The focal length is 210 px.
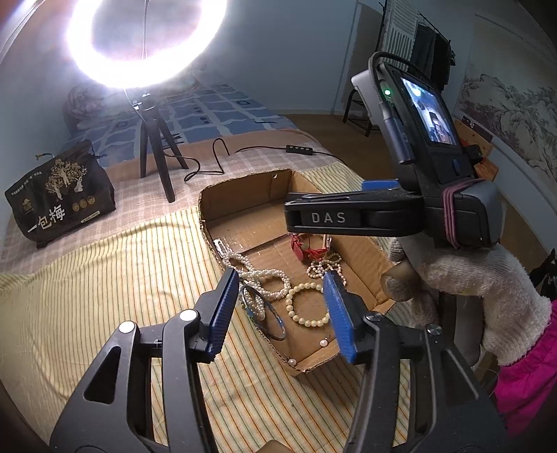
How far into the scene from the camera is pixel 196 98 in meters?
0.946

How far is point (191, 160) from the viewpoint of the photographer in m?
0.467

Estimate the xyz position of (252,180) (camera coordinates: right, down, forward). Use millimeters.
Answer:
(-42, -62, 332)

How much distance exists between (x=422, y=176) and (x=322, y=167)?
41.0 centimetres

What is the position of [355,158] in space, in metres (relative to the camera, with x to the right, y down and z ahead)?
(0.510, -0.407, 1.330)

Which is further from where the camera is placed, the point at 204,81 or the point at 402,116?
the point at 204,81

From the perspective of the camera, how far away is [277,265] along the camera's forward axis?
0.290 m

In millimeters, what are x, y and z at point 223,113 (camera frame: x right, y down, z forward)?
(-229, -442, 792)

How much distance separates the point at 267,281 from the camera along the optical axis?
0.889 ft

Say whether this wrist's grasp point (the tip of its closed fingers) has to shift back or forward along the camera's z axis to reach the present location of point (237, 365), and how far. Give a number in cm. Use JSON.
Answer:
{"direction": "forward", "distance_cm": 6.1}

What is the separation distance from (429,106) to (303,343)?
25.1 centimetres

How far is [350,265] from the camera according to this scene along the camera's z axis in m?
0.297

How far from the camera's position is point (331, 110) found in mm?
2023

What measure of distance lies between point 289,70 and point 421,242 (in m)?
1.920

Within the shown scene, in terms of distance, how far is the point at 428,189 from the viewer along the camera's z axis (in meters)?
0.088

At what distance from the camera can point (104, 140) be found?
1.846ft

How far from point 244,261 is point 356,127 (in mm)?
2019

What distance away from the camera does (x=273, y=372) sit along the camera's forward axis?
0.626 ft

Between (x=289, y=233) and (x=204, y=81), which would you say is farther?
(x=204, y=81)

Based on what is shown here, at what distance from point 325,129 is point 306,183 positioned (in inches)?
59.95

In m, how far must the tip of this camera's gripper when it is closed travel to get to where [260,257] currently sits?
0.167

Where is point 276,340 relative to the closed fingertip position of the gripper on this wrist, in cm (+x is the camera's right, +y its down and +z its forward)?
(-0.2, 10.0, 8.3)

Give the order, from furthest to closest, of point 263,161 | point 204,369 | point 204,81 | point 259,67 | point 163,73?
1. point 259,67
2. point 204,81
3. point 263,161
4. point 163,73
5. point 204,369

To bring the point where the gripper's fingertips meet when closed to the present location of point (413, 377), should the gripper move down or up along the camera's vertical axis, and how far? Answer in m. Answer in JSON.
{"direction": "down", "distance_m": 0.026}

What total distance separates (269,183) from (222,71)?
4.826 feet

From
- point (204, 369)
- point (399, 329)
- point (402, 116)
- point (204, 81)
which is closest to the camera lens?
point (399, 329)

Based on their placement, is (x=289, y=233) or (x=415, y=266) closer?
(x=415, y=266)
